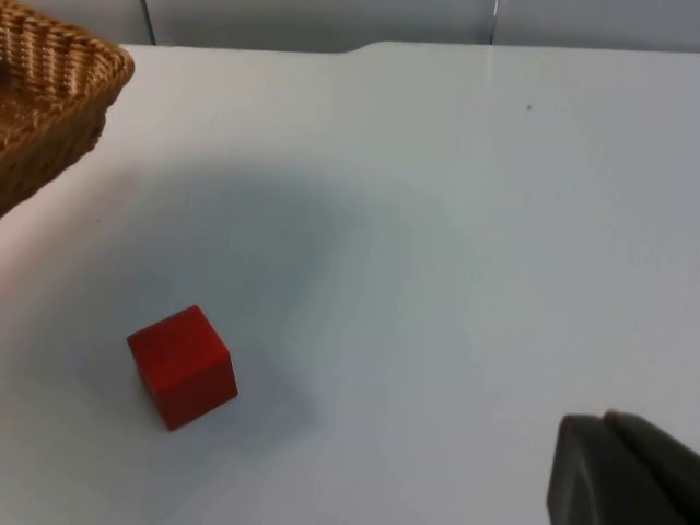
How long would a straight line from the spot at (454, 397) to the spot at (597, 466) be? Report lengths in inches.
about 14.4 in
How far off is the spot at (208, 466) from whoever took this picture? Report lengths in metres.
about 0.427 m
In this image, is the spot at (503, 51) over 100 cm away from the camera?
no
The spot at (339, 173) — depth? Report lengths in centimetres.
about 61.8 cm
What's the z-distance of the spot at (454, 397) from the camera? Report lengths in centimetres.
about 45.7 cm
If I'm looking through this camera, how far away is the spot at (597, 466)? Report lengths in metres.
about 0.098 m
